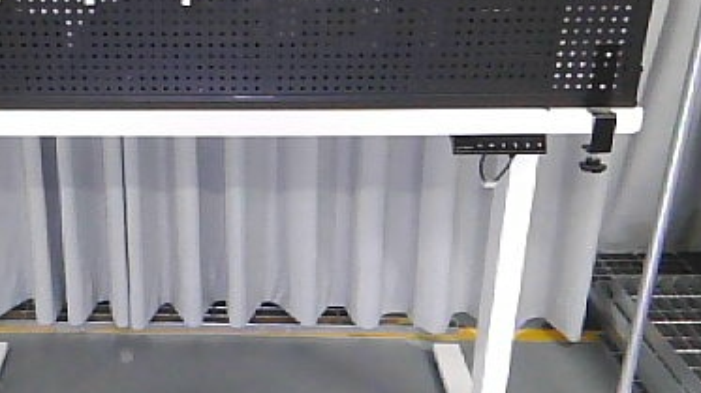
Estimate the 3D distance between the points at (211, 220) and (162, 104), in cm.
90.1
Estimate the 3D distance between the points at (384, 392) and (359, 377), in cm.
8.2
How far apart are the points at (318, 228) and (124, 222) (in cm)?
44.2
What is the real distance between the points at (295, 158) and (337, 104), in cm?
77.4
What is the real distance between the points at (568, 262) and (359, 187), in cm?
52.7
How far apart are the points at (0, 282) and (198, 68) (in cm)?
114.8
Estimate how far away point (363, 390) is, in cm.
206.9
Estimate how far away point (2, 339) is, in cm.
222.3
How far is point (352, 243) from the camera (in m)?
2.14
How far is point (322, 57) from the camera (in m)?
1.26
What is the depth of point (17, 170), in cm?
212.1
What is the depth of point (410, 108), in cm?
125.7
